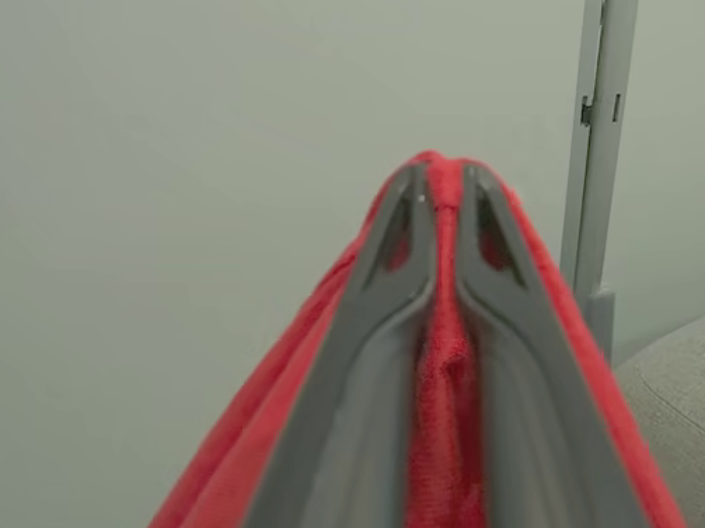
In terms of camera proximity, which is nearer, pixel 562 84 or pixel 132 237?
pixel 132 237

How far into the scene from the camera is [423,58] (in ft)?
2.098

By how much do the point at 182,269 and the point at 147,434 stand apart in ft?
0.532

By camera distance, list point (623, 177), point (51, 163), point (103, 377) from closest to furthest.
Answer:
point (51, 163), point (103, 377), point (623, 177)

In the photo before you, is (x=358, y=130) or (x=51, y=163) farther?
(x=358, y=130)

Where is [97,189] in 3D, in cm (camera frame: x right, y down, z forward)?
(-19.9, -6.0, 56.0)

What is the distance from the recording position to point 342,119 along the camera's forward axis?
62.8cm

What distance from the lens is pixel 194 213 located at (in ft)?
1.983

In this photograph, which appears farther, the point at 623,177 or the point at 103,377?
the point at 623,177

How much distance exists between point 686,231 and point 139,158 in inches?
28.86

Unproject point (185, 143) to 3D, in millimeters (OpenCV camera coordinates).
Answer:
(-136, -101, 574)

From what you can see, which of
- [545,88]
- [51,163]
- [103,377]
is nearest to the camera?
[51,163]

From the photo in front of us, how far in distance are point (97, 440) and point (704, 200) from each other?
0.796 meters

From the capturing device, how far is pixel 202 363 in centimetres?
66.9

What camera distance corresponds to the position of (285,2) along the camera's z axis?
0.558 m

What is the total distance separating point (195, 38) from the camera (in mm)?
540

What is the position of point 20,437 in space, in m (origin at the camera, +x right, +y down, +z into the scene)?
(-0.271, 0.140, 0.619)

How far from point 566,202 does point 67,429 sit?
56.7 centimetres

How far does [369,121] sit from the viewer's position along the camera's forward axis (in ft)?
2.109

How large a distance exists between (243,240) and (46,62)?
22.1 centimetres

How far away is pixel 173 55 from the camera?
0.538 meters

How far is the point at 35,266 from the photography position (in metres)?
0.565

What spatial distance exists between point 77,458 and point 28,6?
387mm
